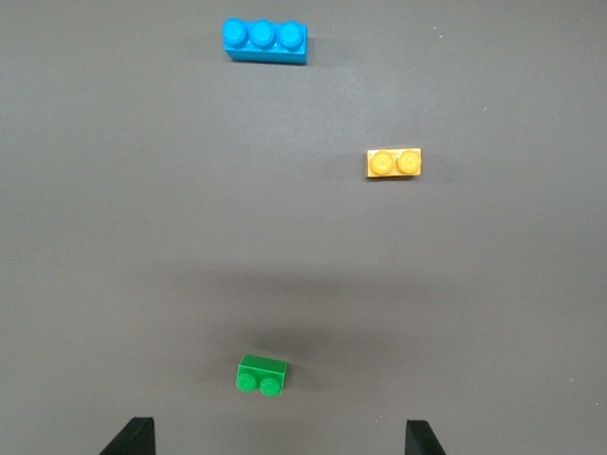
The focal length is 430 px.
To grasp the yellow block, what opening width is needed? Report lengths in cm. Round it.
That'd be about 3 cm.
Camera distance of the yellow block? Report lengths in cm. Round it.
About 49 cm from the camera.
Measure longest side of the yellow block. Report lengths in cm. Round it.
close to 6 cm
